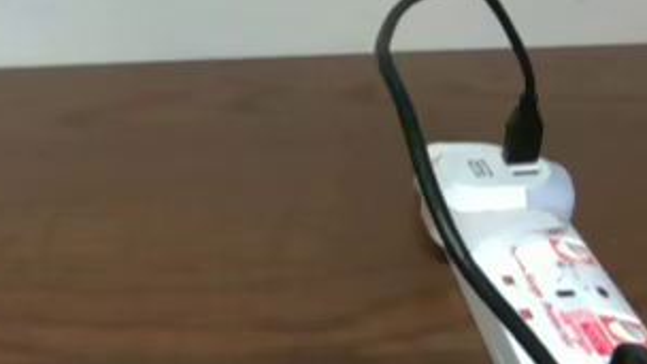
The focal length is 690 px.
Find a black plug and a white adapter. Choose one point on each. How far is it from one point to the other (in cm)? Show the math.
Black plug: pixel (524, 135), depth ≈ 34.0 cm
White adapter: pixel (509, 201), depth ≈ 32.4 cm
Gap across the image ≈ 3.5 cm
Depth gap = 34.0 - 32.4 = 1.6 cm
Total distance = √(gap across the image² + depth gap²) = √(3.5² + 1.6²) = 3.8 cm
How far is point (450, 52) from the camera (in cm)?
60.9
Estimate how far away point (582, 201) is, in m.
0.415
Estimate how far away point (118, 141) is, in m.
0.503
